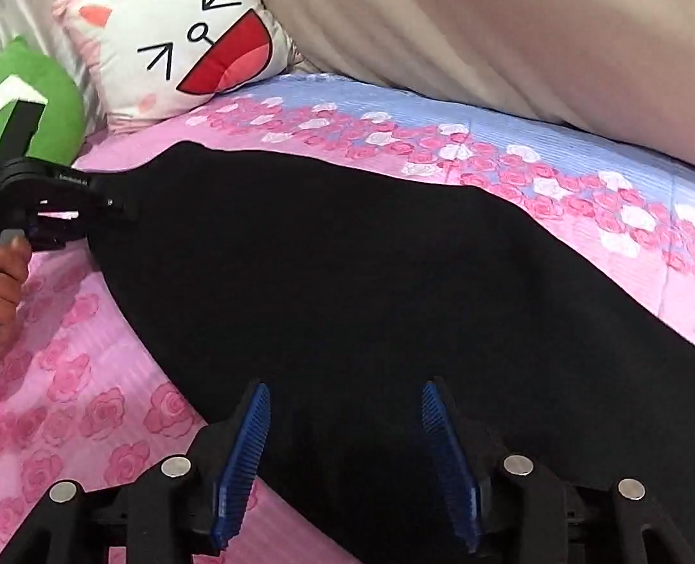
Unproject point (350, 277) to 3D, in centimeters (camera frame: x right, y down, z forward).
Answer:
(0.2, -0.3, 23.4)

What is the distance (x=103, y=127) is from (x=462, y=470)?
2.794ft

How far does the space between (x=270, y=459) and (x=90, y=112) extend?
76.3 centimetres

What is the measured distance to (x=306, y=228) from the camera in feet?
0.895

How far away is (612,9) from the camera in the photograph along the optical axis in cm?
22.4

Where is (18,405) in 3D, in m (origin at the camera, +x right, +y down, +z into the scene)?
(-0.222, 0.082, 0.189)

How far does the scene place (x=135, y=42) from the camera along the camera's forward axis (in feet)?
1.627

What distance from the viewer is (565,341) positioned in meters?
0.182

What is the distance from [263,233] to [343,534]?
20.3 cm

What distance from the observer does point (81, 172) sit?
0.766ft

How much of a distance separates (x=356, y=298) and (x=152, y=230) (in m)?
0.193

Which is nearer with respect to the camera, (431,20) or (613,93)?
(613,93)

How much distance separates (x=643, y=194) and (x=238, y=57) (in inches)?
24.57

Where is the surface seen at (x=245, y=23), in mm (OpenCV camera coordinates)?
(-172, -439, 552)

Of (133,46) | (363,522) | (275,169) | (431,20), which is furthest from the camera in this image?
(133,46)

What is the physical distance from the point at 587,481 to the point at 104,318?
307 mm

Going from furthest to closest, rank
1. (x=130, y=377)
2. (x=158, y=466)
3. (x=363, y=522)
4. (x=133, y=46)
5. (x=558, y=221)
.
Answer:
(x=133, y=46)
(x=558, y=221)
(x=130, y=377)
(x=363, y=522)
(x=158, y=466)

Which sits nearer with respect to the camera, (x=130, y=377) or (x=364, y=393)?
(x=364, y=393)

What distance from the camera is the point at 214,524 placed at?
2.41 inches

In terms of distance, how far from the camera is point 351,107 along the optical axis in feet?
1.675

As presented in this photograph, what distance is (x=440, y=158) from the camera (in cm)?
37.3

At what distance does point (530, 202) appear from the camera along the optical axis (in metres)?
0.308

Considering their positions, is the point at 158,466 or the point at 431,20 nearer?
the point at 158,466
